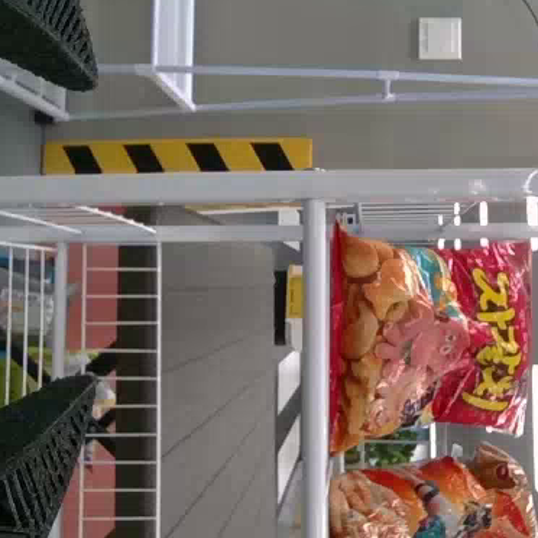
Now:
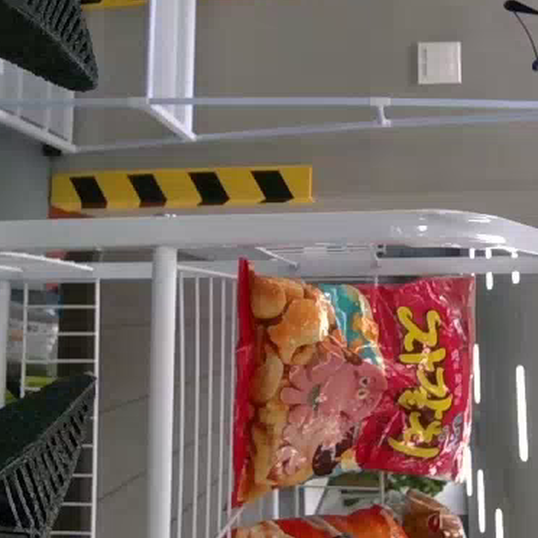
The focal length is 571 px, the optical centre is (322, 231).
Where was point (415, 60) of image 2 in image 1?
[416, 35]
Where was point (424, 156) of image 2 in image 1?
[421, 133]
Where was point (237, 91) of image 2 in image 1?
[236, 63]
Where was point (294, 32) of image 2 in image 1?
[294, 4]
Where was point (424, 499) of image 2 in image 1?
moved
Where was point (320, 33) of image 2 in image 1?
[320, 6]
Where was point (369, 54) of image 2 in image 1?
[369, 28]
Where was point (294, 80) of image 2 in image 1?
[293, 52]
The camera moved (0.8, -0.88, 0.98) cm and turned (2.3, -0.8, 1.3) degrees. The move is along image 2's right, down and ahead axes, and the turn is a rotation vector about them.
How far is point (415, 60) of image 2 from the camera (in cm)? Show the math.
In image 1: (416, 35)
Lens distortion: small
Without the rotation = (416, 35) rotated by (-2.3, 0.8, -1.3) degrees = (419, 58)
Disparity in x = 419 - 415 = 4 px, too small to triangulate
Depth by eye ≈ 160.3 cm
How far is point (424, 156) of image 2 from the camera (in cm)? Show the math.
In image 1: (421, 133)
Lens distortion: small
Without the rotation = (421, 133) rotated by (-2.3, 0.8, -1.3) degrees = (427, 154)
Disparity in x = 427 - 424 = 3 px, too small to triangulate
Depth by eye ≈ 155.5 cm
